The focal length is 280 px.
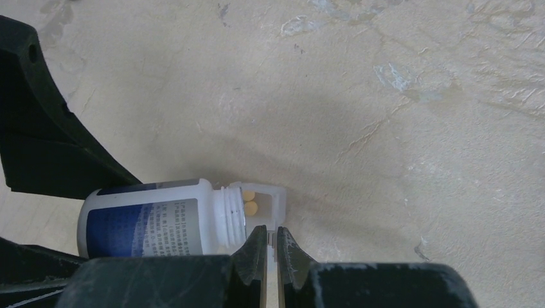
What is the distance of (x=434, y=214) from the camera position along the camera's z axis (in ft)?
0.579

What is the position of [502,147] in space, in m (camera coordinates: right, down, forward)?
(0.134, -0.006, 0.164)

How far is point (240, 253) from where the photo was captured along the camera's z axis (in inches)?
3.79

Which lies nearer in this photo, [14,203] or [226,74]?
[226,74]

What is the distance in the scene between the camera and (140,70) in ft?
0.813

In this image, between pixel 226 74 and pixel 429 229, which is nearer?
pixel 429 229

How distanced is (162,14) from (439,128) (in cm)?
23.6

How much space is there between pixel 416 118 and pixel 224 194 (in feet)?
0.426

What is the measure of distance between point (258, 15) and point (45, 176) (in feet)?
0.573

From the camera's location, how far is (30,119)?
0.125m

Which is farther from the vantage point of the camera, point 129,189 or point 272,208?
point 272,208

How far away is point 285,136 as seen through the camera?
0.207 m

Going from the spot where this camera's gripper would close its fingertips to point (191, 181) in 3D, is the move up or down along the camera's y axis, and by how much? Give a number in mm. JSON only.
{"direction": "up", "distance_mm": 22}

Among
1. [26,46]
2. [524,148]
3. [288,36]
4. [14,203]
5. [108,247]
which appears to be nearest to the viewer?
[26,46]

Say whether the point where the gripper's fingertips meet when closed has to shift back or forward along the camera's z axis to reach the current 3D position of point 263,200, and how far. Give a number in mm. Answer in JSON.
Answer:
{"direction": "forward", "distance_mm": 51}

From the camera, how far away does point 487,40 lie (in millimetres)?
166

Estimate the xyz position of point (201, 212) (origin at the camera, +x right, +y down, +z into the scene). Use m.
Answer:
(-0.040, 0.029, 0.147)

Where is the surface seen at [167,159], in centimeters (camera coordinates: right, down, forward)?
(-9.5, 0.2, 24.1)

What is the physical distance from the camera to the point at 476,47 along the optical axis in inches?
6.60

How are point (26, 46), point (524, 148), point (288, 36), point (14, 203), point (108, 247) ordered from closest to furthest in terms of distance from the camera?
point (26, 46) < point (108, 247) < point (524, 148) < point (288, 36) < point (14, 203)

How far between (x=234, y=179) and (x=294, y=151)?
0.054 metres

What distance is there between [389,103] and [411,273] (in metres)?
0.170

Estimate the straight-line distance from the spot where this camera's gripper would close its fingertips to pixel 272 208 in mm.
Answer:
51

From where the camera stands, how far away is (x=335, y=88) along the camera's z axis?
195mm

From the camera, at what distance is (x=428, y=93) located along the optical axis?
17.6 centimetres

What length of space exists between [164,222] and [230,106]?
0.109 meters

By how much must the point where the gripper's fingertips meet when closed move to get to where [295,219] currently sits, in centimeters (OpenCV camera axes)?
(1.6, 0.9, 5.9)
